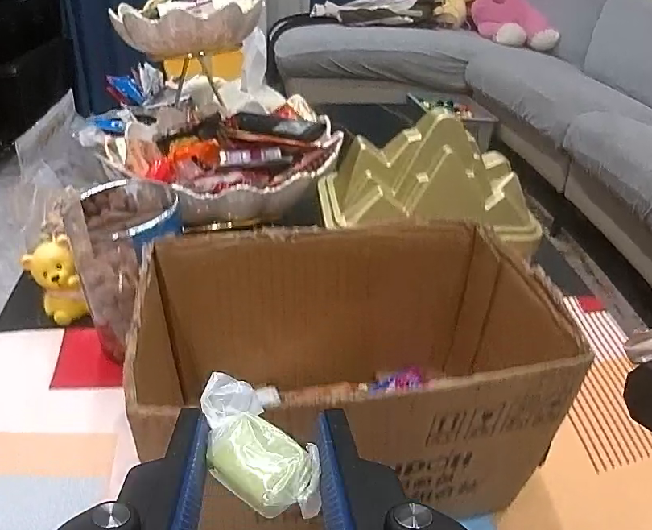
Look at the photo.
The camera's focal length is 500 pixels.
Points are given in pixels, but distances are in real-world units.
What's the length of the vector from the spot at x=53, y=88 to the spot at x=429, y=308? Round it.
Approximately 230 cm.

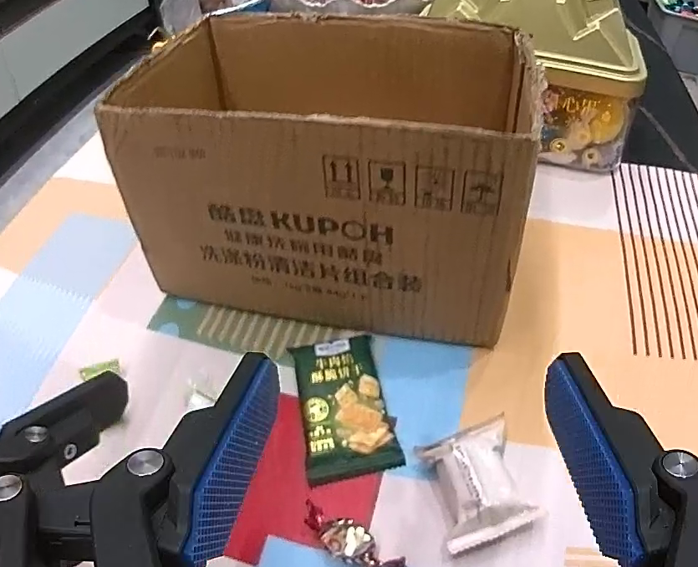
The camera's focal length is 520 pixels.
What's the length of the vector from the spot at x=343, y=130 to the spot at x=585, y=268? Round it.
Approximately 23 cm.

